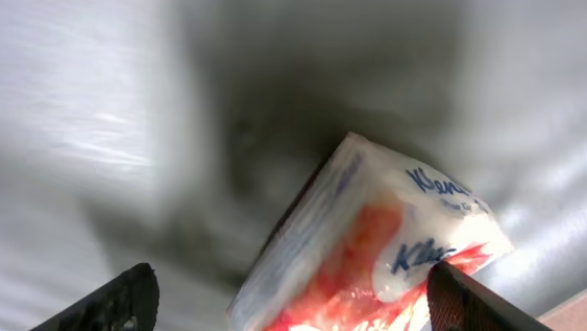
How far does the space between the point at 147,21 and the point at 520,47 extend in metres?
0.088

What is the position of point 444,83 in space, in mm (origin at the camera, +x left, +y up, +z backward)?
(-39, 21, -86)

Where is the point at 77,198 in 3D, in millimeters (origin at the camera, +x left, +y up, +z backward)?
(61, -9, -95)

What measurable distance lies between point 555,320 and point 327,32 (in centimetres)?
12.8

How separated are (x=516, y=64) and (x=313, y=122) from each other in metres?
0.053

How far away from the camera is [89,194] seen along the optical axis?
0.095 meters

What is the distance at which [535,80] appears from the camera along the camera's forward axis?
0.283 ft

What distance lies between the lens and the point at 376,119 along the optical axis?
0.298 feet

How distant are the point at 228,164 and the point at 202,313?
65mm

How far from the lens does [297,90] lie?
0.281 ft

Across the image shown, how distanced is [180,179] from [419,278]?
6.9 cm

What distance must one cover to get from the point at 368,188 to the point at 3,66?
0.298ft

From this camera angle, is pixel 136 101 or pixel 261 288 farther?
pixel 261 288

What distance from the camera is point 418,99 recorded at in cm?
8.8

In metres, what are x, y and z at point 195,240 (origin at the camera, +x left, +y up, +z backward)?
(0.031, -0.024, -0.108)

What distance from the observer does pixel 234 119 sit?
0.289 feet

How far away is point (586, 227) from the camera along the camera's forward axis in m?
0.111

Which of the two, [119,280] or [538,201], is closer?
[119,280]

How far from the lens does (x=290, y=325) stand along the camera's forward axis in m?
0.093

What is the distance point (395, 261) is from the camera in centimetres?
8.2
